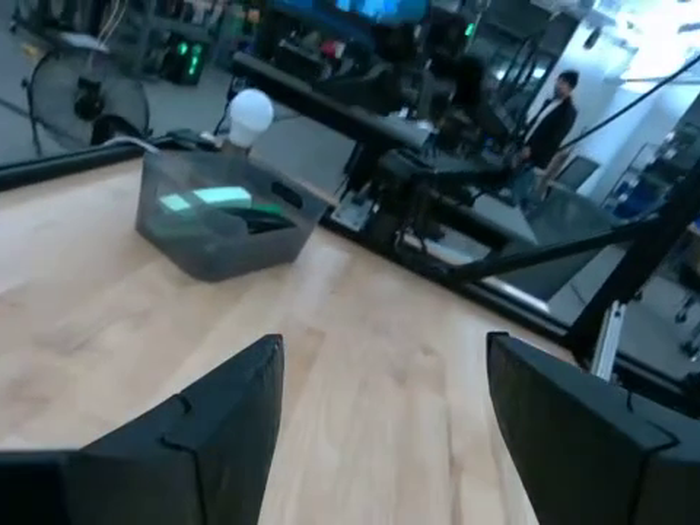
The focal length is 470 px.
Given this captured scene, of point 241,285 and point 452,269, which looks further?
point 452,269

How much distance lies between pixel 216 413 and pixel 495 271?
70.9cm

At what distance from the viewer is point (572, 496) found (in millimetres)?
75

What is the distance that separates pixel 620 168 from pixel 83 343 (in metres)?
4.98

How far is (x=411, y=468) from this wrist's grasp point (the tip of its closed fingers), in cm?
30.4

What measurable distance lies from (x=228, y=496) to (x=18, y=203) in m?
0.49

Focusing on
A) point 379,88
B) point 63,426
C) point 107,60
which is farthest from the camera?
point 107,60

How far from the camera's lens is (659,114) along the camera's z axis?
4.19 meters

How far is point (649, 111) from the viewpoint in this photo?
4.19 metres

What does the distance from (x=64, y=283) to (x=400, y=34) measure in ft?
1.47

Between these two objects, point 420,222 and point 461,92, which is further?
point 420,222

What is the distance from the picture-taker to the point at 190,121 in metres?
3.89

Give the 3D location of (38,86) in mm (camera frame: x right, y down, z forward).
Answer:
(-1499, -846, 2225)

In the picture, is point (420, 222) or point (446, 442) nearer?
point (446, 442)

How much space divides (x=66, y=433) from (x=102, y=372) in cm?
5.6

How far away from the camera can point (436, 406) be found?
0.47 m

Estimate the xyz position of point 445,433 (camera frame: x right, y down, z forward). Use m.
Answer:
(0.087, 0.157, 0.432)

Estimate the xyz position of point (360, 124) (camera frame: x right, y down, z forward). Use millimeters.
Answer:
(23, -296, 1019)

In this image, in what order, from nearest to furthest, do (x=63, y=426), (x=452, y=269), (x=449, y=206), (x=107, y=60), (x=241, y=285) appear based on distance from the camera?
(x=63, y=426)
(x=241, y=285)
(x=452, y=269)
(x=449, y=206)
(x=107, y=60)

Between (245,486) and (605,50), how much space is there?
506.8 centimetres

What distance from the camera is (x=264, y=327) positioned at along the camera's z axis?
45.2cm

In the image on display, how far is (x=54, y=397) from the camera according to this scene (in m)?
0.29

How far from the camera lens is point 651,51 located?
4230 millimetres

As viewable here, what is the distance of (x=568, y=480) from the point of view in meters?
0.07

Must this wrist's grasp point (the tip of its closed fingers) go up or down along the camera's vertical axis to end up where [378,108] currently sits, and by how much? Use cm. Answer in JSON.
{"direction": "up", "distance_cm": 20.5}

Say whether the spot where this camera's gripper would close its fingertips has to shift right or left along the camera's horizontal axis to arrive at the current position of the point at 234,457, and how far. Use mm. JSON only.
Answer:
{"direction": "left", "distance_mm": 25}

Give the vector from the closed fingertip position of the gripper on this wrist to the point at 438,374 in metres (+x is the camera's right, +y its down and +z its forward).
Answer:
(0.089, 0.102, 0.410)
